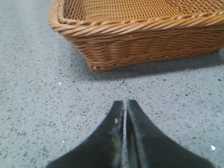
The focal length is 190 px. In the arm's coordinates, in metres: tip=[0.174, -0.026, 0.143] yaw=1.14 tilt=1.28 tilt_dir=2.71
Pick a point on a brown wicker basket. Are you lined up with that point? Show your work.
Brown wicker basket: pixel (147, 40)
Where the gripper would land if it went straight down: (121, 157)
Error right in the picture ≈ 0.023 m
Error up in the picture ≈ 0.094 m
Picture right, in the arm's axes = (cos(yaw), sin(yaw)) = (cos(1.14), sin(1.14)) = (0.418, 0.909)
Picture up, in the arm's axes = (-sin(yaw), cos(yaw)) = (-0.909, 0.418)
Move = error right × picture right + error up × picture up = 0.023 × (0.418, 0.909) + 0.094 × (-0.909, 0.418) = (-0.076, 0.060) m
Target = tip + move = (0.174, -0.026) + (-0.076, 0.060) = (0.098, 0.034) m
Distance to move = √((-0.076)² + 0.060²) = 0.097 m
Lined up (within 0.02 m)? 0.097 ≥ 0.02, so no
